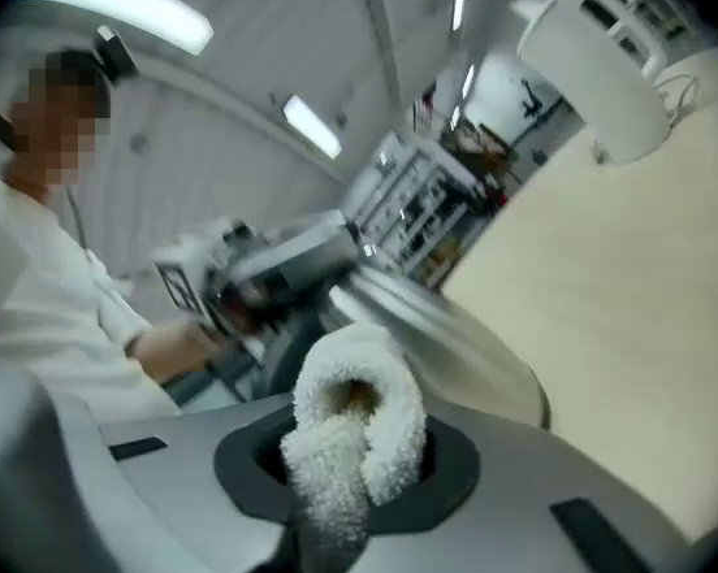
Can you tell how far pixel (532,346) is from the camera?
A. 52cm
B. 31cm
C. 85cm
D. 19cm
D
Estimate the camera's range to pixel (526,337).
A. 21cm
B. 35cm
C. 58cm
D. 97cm
A
From this vantage point, how far off is pixel (526,334)?
A. 67cm
B. 21cm
C. 12cm
D. 38cm
B
Between pixel (527,346) and pixel (526,334), what's the distance? No need to be exact.
2cm.
depth from camera for pixel (527,346)
A. 4cm
B. 20cm
C. 43cm
D. 9cm
B
Please report the distance between the lens and pixel (528,338).
A. 90cm
B. 189cm
C. 43cm
D. 20cm
D
In three-dimensional space, how far apart are pixel (526,337) and pixel (532,346)?
A. 3cm
B. 2cm
B
